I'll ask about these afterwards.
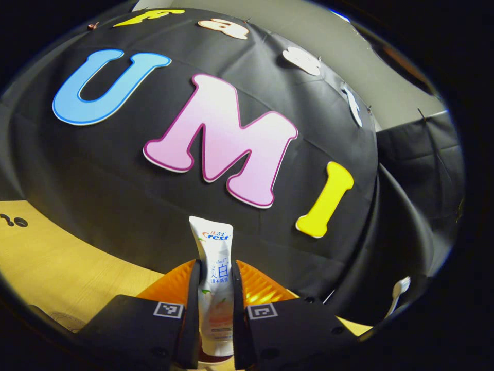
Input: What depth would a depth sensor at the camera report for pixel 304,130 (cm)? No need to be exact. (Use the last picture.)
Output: 49
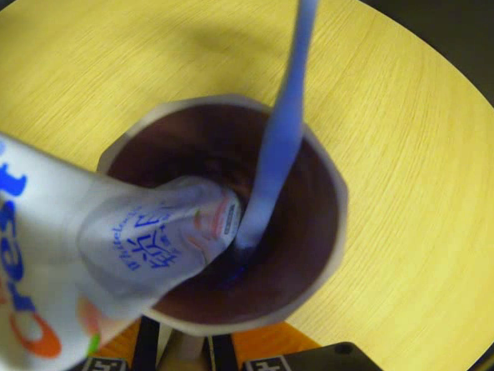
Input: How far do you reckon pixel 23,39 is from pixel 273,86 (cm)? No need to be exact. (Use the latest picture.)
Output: 29
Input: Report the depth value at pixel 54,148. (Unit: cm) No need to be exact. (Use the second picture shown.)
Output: 16
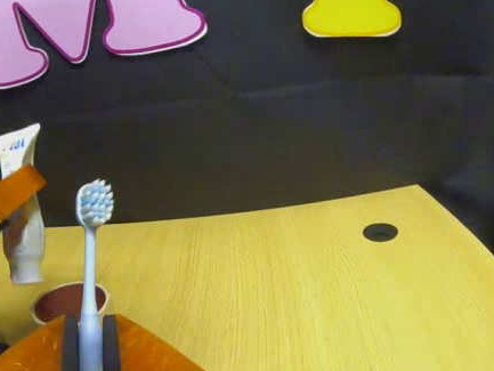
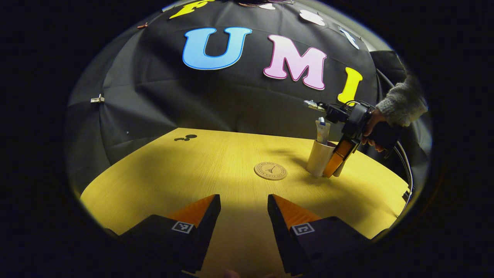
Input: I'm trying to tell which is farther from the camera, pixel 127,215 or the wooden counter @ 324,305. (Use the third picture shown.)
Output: pixel 127,215
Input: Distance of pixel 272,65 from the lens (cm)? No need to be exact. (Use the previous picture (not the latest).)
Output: 51
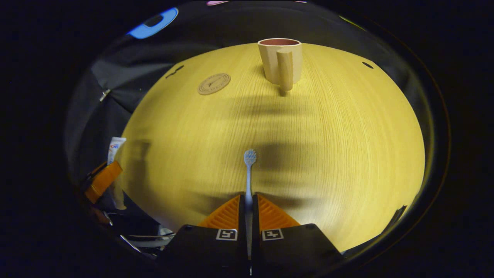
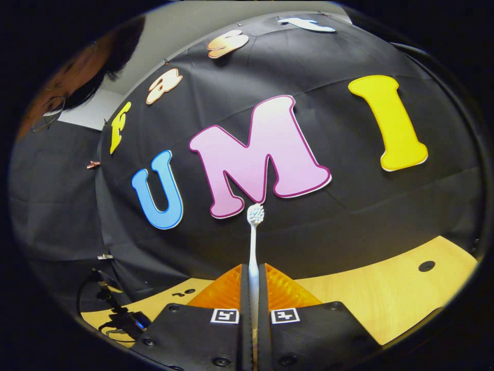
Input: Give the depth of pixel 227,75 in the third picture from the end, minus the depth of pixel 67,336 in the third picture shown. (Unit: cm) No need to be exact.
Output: 38
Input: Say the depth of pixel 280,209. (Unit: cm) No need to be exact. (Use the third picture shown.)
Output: 65
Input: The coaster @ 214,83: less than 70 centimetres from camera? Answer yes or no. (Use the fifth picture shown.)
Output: yes
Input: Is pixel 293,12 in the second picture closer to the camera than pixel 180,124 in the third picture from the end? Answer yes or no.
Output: yes
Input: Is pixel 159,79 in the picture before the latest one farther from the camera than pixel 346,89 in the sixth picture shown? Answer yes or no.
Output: yes
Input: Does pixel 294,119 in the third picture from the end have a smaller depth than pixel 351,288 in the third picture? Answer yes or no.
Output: no
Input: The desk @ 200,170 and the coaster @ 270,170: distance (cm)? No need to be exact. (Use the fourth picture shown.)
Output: 18
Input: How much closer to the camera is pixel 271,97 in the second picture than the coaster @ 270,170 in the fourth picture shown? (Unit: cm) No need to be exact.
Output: 12
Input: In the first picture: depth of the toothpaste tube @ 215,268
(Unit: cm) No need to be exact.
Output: 11
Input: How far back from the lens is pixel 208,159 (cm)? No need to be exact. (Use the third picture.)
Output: 59
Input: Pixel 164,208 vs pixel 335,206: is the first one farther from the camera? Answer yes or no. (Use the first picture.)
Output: no
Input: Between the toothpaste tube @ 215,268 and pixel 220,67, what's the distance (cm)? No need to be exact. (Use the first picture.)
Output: 54
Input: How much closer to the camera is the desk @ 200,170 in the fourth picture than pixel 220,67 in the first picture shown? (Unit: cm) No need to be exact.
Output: 8
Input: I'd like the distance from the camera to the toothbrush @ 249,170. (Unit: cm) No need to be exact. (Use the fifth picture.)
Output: 16
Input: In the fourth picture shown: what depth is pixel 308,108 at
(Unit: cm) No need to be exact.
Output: 61
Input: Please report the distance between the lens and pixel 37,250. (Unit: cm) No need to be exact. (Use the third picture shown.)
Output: 26
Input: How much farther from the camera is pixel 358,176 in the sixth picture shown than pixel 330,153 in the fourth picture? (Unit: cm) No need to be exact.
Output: 5
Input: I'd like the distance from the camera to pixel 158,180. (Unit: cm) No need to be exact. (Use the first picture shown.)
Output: 34
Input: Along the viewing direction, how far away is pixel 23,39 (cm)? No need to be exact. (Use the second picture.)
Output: 18
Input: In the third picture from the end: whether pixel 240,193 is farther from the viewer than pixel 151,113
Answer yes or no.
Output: no
